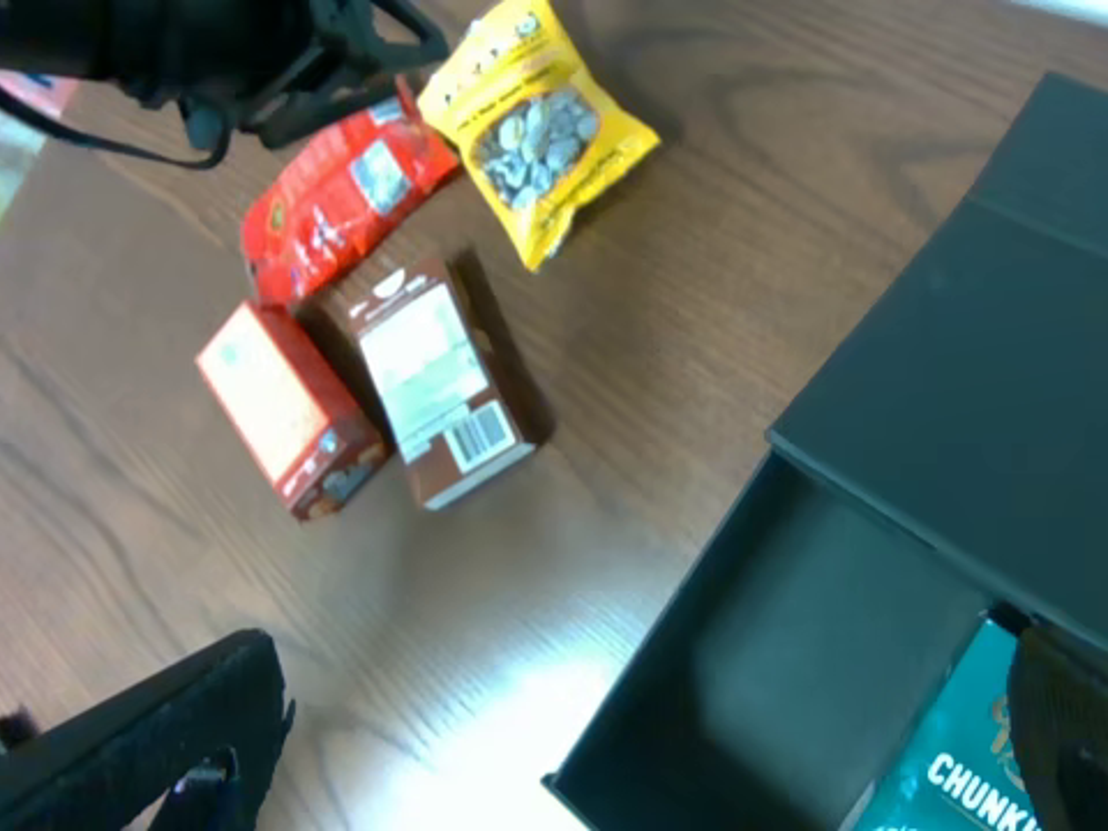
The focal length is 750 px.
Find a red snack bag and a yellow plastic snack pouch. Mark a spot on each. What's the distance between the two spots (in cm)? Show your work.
Red snack bag: pixel (372, 165), depth ≈ 49.9 cm
Yellow plastic snack pouch: pixel (545, 139), depth ≈ 45.6 cm
Gap across the image ≈ 12.1 cm
Depth gap = 49.9 - 45.6 = 4.3 cm
Total distance = √(gap across the image² + depth gap²) = √(12.1² + 4.3²) = 12.8 cm
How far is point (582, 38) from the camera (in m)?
0.496
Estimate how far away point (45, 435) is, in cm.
61.9
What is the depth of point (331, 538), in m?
0.492
